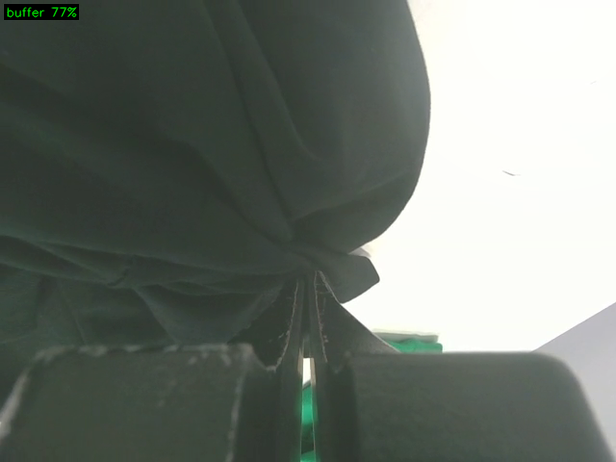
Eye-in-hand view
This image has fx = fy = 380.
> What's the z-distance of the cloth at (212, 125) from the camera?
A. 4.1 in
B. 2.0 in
A
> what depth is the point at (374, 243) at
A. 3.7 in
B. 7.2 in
B
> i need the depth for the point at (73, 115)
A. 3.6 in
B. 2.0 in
A
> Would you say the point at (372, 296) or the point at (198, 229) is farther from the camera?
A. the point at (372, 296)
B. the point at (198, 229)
A
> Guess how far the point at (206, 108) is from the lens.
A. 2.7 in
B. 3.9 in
B
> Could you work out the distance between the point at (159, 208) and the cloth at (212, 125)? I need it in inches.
1.1 in
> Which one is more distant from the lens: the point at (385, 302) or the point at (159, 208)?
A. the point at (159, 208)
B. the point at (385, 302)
B
